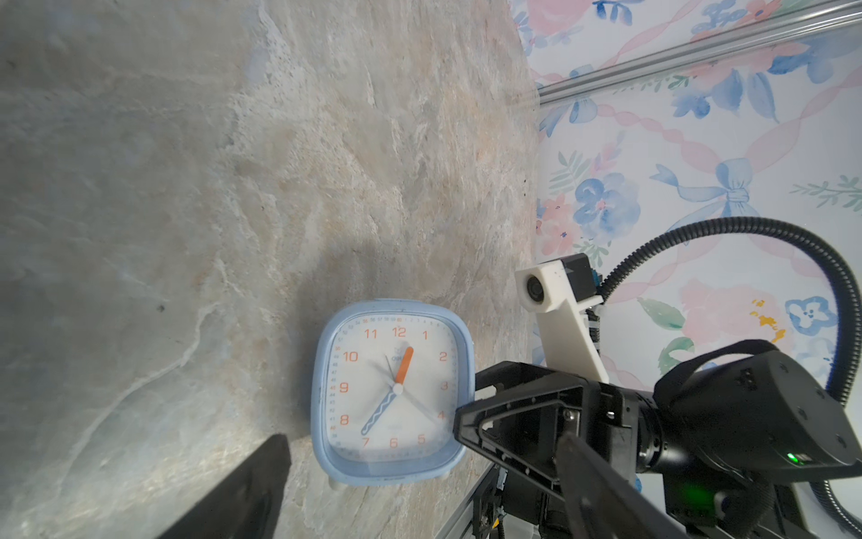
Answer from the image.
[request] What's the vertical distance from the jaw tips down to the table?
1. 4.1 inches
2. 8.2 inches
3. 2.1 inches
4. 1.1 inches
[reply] 1.
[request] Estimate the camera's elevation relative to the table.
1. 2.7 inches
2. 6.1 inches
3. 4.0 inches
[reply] 2.
